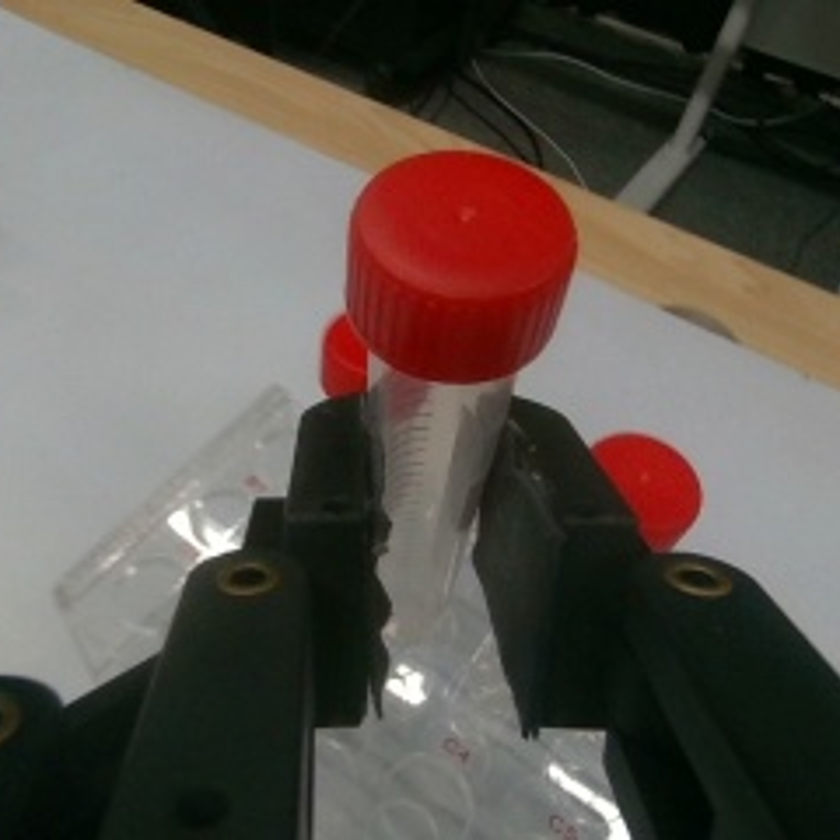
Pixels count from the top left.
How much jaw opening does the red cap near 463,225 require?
Roughly 1.6 centimetres.
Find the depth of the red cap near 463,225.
Roughly 5.6 centimetres.
